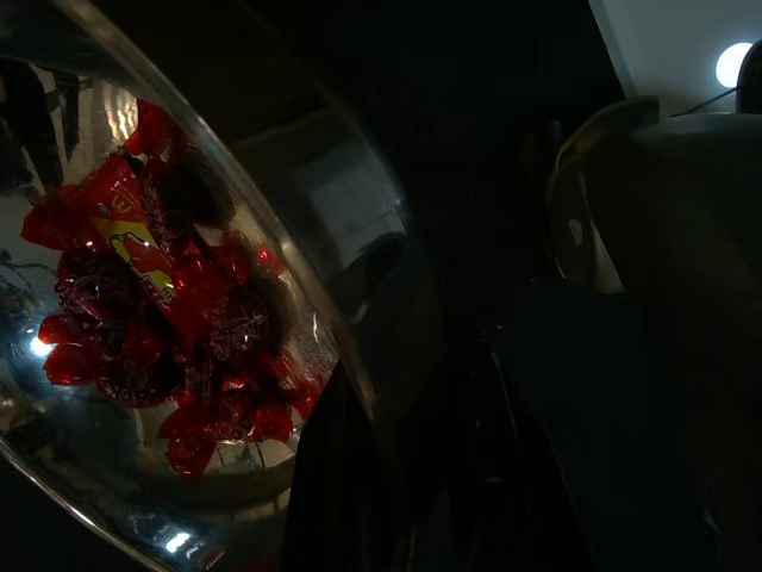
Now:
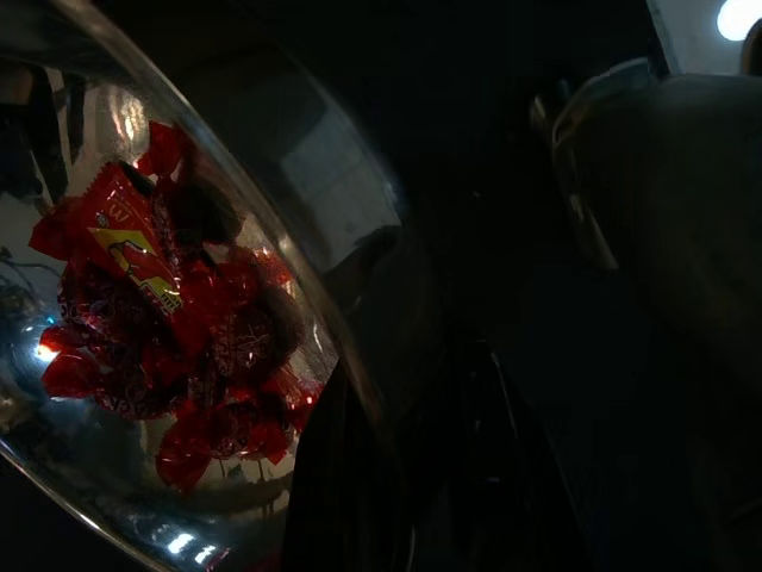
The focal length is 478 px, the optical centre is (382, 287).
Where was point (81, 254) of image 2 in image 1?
moved
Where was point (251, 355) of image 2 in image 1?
moved
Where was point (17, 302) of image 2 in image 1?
moved
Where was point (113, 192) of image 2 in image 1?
moved
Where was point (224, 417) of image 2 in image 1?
moved
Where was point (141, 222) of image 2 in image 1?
moved
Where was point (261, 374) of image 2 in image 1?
moved
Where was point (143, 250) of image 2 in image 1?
moved
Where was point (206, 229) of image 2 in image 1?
moved
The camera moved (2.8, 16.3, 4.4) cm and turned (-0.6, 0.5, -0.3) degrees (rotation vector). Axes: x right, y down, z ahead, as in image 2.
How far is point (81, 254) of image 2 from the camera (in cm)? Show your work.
Match in image 1: it moved, so can't triangulate
Estimated depth ≈ 15.5 cm
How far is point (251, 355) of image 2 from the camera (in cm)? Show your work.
Match in image 1: it moved, so can't triangulate
Estimated depth ≈ 14.8 cm
